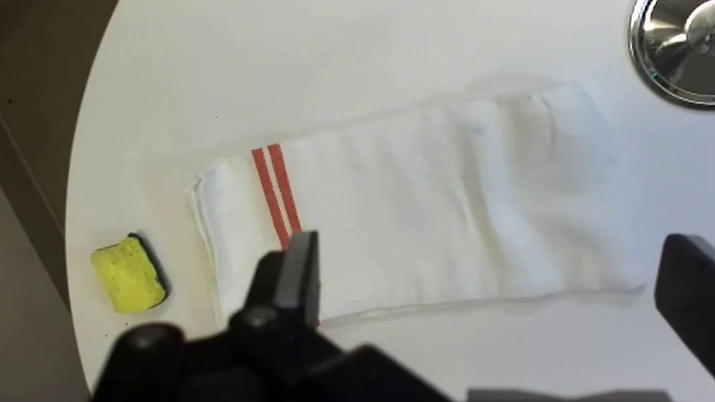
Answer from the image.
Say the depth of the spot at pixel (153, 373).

10.0 cm.

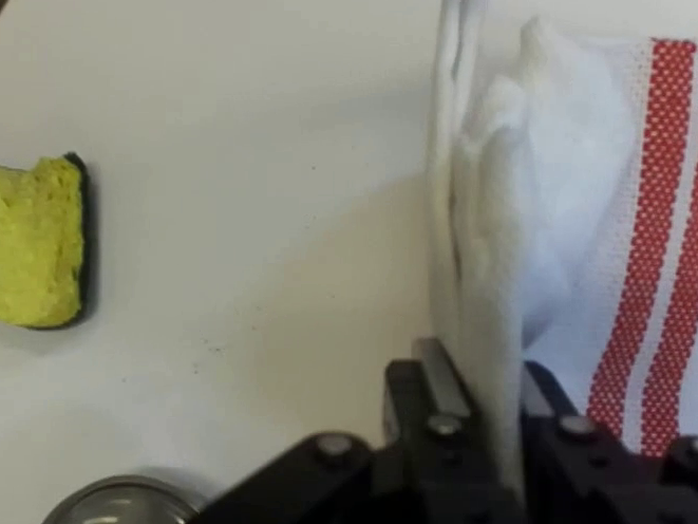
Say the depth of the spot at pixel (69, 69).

33.3 cm.

